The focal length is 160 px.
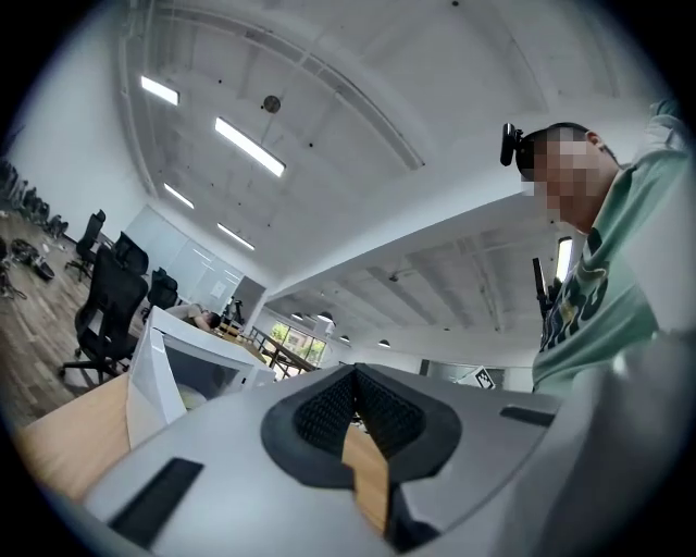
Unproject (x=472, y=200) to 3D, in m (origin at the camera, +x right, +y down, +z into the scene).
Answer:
(0.797, -0.553, 0.879)

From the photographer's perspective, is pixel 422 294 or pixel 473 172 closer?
pixel 473 172

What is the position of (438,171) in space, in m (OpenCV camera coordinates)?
(0.962, -1.253, 1.493)

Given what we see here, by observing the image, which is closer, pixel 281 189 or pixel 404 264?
pixel 281 189

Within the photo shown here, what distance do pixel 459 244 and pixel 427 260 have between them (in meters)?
0.98

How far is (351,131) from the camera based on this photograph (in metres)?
1.79

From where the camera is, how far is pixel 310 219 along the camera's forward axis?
144.54 inches

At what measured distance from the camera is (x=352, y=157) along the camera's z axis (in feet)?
7.00

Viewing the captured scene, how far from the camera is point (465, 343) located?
5156mm

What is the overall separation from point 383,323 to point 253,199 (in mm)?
6881

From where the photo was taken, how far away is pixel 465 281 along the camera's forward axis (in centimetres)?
350.7

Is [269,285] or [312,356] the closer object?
[269,285]

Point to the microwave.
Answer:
[194, 364]

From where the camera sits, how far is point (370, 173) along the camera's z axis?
2283mm

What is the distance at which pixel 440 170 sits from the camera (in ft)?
4.81

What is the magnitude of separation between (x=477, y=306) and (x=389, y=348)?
4179 mm

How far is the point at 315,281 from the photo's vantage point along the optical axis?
8.834 ft

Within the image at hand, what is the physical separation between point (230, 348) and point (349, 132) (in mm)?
2734
